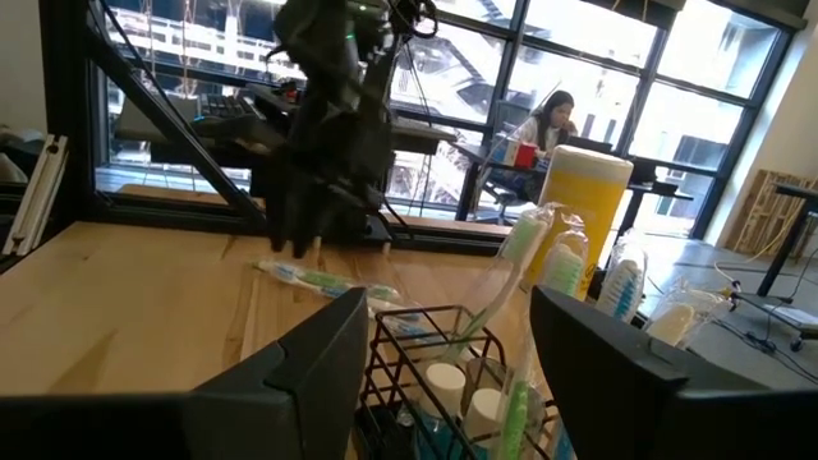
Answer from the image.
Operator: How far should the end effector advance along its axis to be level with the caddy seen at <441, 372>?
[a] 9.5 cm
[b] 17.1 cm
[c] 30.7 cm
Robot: [a] 9.5 cm
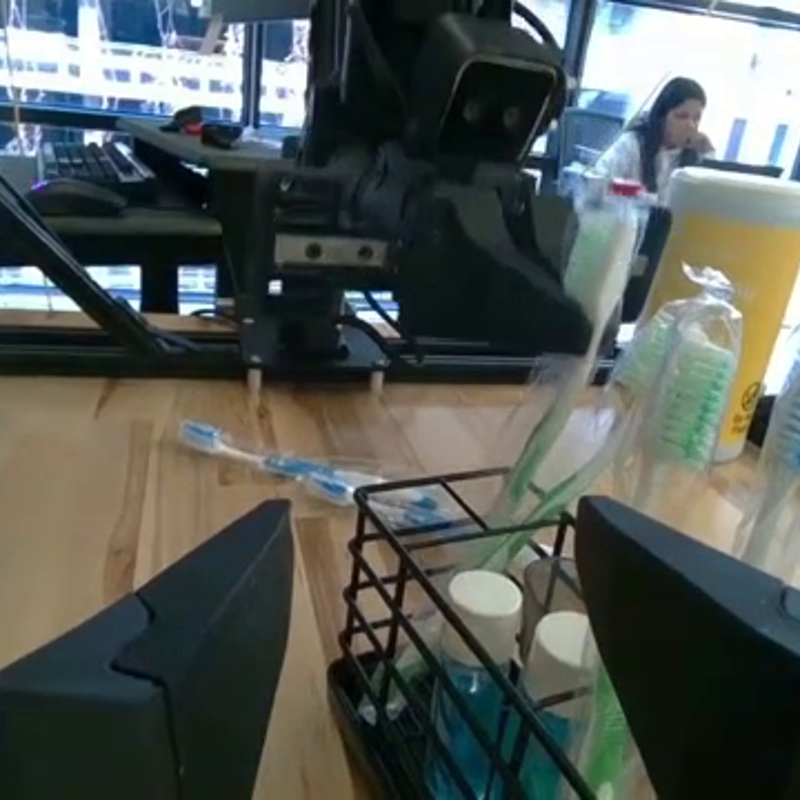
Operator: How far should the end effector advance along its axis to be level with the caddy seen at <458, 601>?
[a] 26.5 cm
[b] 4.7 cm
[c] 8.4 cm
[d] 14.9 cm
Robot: [c] 8.4 cm
